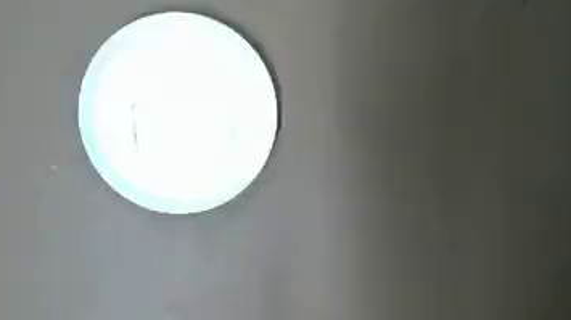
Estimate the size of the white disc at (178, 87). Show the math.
Actual size ≈ 18.6 cm
Endpoints: (178, 12), (178, 213)
Size in pixels = 213 - 12 = 201 px
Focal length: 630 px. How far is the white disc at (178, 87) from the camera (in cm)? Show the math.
Distance from the camera = focal length × actual size / size in pixels = 630 × 18.6 / 201 = 58.3 cm
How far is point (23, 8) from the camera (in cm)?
58.3
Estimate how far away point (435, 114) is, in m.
0.596
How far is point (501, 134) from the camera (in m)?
0.598
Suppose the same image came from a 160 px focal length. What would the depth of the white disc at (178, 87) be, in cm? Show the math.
Distance from the camera = focal length × actual size / size in pixels = 160 × 18.6 / 201 = 14.8 cm
